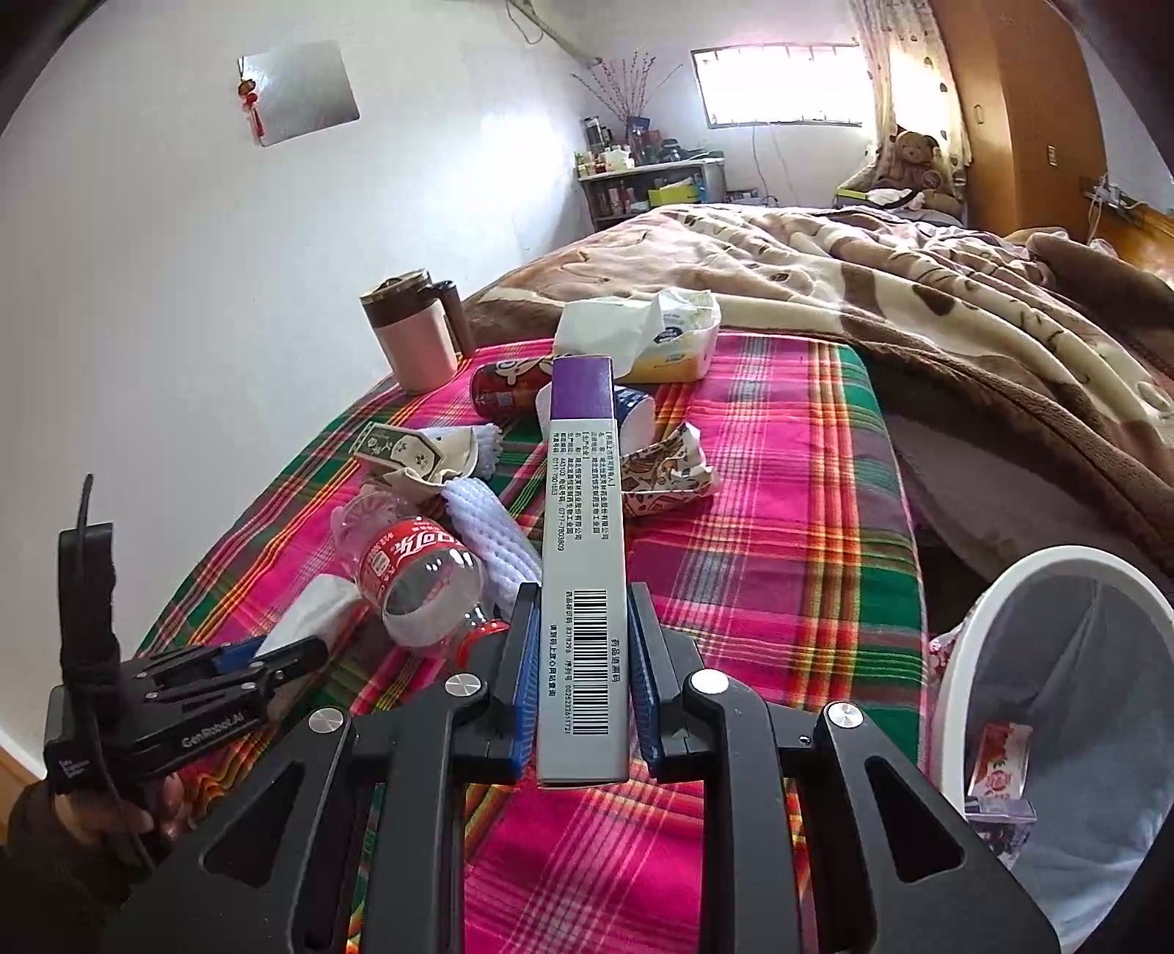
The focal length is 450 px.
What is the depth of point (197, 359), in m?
0.847
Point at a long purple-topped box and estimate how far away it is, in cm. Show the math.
Location: (585, 594)
Edges: (543, 570), (624, 570)
Apparent span = 624 - 543 = 81 px
Actual span: about 2.0 cm
Distance = focal length * actual span / apparent span = 450 * 2.0 / 81 = 11.1 cm
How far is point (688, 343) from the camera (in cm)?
34.0
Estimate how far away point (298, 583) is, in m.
0.291
